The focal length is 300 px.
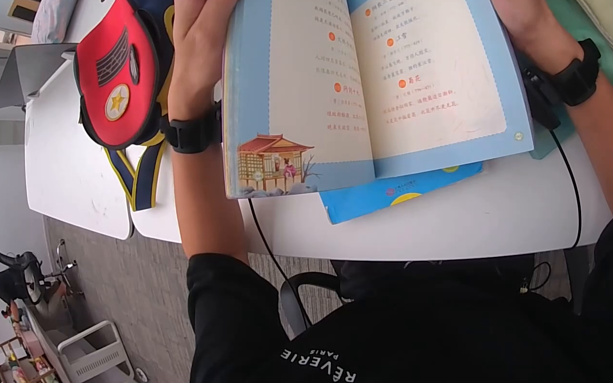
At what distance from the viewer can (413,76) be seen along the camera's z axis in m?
0.231

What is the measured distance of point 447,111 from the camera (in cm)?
22.0

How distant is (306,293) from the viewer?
129.1 centimetres

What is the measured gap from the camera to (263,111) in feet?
0.634

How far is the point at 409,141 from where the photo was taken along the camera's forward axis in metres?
0.254

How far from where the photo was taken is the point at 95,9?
589 millimetres

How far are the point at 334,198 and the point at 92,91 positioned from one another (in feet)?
1.506

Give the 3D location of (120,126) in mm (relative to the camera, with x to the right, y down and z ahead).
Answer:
(-302, -93, 398)

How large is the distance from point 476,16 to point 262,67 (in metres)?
0.171

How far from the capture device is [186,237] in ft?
1.109

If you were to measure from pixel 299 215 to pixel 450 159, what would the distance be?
20.7cm

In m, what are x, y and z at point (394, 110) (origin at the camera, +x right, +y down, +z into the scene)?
(0.079, -0.073, 0.254)

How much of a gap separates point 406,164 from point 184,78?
21.0cm

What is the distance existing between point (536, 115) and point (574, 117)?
0.042 meters

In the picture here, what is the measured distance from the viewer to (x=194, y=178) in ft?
0.947

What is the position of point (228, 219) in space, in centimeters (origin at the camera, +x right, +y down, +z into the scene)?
(-9.2, 3.5, 34.2)

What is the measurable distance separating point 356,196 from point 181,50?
0.742ft

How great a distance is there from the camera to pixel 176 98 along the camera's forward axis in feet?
0.740
